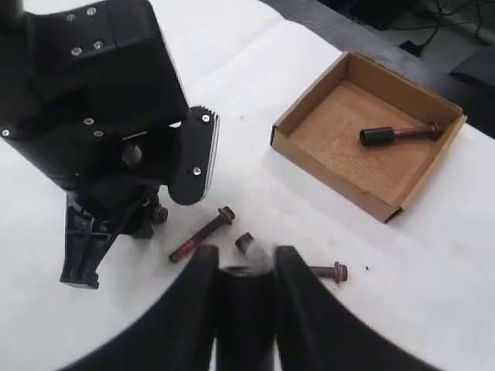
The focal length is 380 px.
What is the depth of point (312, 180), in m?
0.417
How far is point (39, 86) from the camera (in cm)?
16.5
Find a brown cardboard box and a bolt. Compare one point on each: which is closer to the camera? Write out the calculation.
Brown cardboard box: at (358, 94), depth: about 48.5 cm
Bolt: at (227, 216), depth: about 37.3 cm
Compare the depths: 37.3 < 48.5
Closer: bolt
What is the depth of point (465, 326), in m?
0.347
